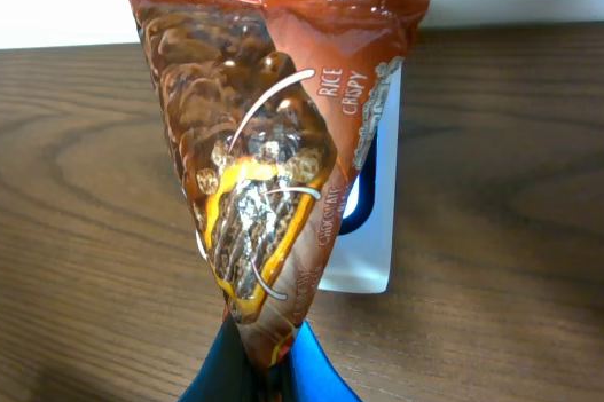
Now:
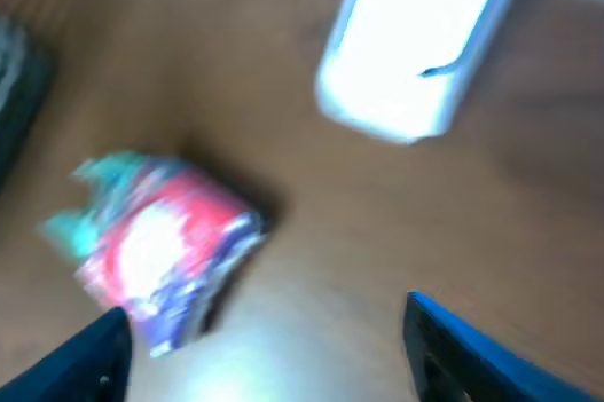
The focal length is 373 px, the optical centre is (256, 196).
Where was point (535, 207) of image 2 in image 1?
[575, 352]
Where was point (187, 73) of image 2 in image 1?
[20, 269]
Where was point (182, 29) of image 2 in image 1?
[3, 207]
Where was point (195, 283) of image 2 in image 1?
out of view
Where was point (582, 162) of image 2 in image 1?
[602, 261]
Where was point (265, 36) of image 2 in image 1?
[111, 190]
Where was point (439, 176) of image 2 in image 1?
[414, 338]
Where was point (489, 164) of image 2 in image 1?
[476, 298]
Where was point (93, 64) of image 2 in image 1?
out of view
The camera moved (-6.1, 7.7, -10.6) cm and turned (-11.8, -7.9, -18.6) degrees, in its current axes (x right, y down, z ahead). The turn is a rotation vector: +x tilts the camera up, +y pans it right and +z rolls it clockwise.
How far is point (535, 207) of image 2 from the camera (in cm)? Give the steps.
In image 1: (575, 352)
Lens distortion: small
With the camera's turn undone = (575, 352) rotated by (11.8, 7.9, 18.6) degrees = (578, 384)
Disparity in y = 384 - 207 = 177 px
Pixels from centre = 384 - 196 = 188 px
Depth = (focal length × move down - pixels from centre × move ahead) / disparity = (373 × 7.7 - 188 × (-10.6)) / 177 = (2872.1 - (-1992.8)) / 177 = 4864.9 / 177 = 27.5 cm
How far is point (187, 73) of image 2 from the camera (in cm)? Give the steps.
In image 1: (20, 269)
Lens distortion: small
With the camera's turn undone = (20, 269) rotated by (11.8, 7.9, 18.6) degrees = (88, 125)
Disparity in x = 88 - 187 = -99 px
Pixels from centre = 88 - 256 = -168 px
Depth = (focal length × move right - pixels from centre × move ahead) / disparity = (373 × (-6.1) - (-168) × (-10.6)) / (-99) = (-2275.3 - 1780.8) / (-99) = -4056.1 / (-99) = 41.0 cm
